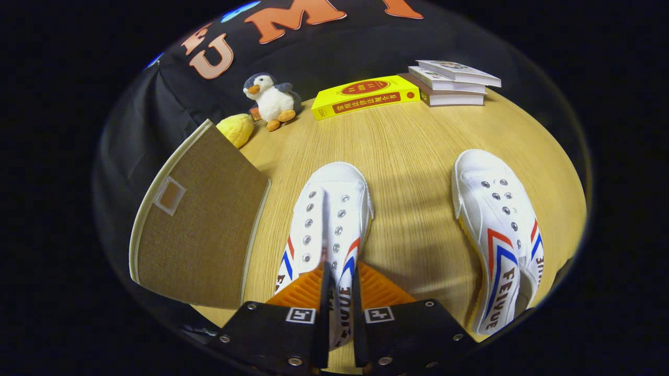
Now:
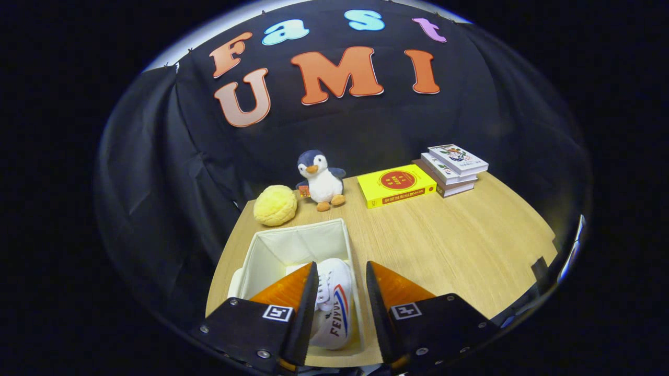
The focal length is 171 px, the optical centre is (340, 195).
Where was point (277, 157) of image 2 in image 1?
hidden
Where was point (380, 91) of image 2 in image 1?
[342, 15]
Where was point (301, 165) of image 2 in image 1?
[244, 89]
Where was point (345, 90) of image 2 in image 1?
[301, 22]
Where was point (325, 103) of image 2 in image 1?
[283, 37]
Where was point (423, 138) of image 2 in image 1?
[411, 56]
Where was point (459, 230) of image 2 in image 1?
[443, 143]
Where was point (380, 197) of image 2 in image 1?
[329, 103]
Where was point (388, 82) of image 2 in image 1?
[350, 8]
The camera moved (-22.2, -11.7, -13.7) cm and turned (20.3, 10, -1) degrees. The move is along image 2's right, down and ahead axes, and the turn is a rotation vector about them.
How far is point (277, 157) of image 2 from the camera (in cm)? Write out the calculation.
In image 1: hidden, so can't triangulate
Depth by eye ≈ 81.9 cm
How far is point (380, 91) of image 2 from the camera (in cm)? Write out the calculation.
In image 1: (342, 15)
Lens distortion: too large to triangulate
Depth by eye ≈ 61.4 cm
